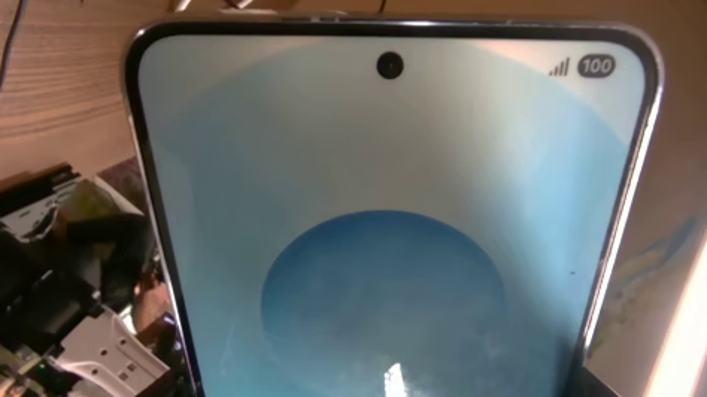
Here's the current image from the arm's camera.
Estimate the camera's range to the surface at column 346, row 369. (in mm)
Its depth is about 83 mm.
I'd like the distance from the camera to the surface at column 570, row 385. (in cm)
Maybe 8.2 cm.
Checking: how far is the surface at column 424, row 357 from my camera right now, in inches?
3.2 in or so.
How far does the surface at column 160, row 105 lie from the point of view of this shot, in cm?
It's 6.7 cm away.
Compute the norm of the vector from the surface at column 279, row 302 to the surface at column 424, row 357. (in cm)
They're about 2.6 cm apart.
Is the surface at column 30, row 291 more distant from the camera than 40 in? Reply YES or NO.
NO
